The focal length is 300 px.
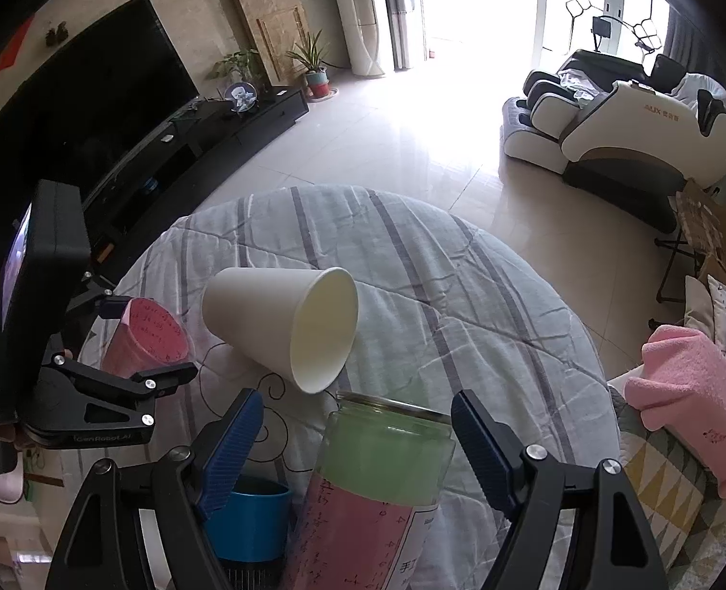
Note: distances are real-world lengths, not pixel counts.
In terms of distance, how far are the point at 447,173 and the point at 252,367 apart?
4.310ft

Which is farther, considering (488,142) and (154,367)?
(488,142)

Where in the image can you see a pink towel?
(687, 391)

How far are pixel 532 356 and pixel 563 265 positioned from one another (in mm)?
1064

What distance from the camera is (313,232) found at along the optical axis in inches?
9.64

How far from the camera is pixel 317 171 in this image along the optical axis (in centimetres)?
135.4

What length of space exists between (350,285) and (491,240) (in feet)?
0.43

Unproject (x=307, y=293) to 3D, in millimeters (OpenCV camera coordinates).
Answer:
(-27, -1, 141)

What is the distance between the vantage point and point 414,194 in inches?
47.51

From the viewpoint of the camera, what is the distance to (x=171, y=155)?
1090 millimetres

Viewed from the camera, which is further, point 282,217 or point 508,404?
point 282,217

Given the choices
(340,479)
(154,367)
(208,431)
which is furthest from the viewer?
(154,367)

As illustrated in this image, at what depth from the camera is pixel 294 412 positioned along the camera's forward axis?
0.18 metres

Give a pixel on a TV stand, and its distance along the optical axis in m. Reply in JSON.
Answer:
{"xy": [207, 132], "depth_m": 1.263}

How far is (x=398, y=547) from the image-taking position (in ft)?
0.30

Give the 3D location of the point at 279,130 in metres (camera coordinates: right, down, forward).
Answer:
(-0.491, -1.001, 1.545)

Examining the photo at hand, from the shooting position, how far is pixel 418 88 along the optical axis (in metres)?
1.74

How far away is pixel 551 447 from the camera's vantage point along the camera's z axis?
0.14m

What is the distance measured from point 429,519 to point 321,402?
0.333ft

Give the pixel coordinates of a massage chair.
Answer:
(615, 128)
